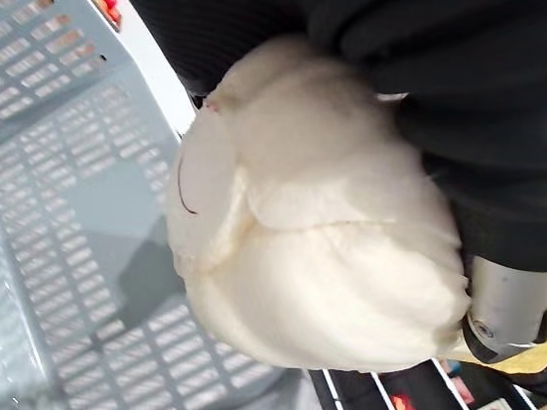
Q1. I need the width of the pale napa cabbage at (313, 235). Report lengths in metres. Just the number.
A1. 0.082

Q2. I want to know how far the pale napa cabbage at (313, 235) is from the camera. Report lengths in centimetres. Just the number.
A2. 7.8

